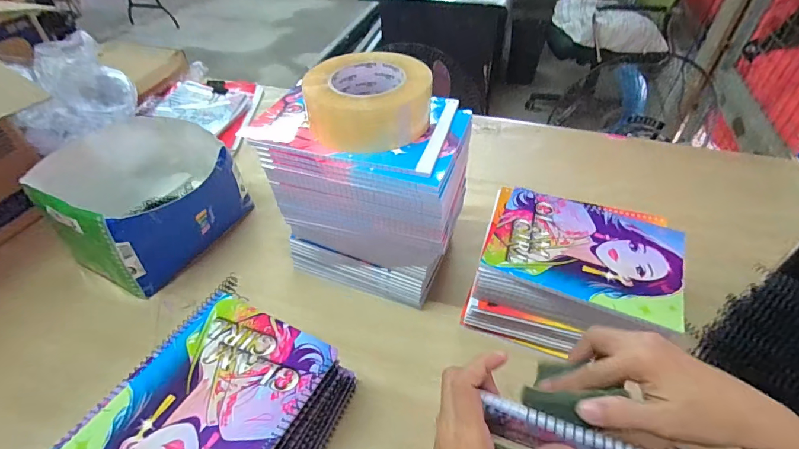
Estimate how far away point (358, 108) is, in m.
0.39
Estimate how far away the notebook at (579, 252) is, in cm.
44.3
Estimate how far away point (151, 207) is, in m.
0.52
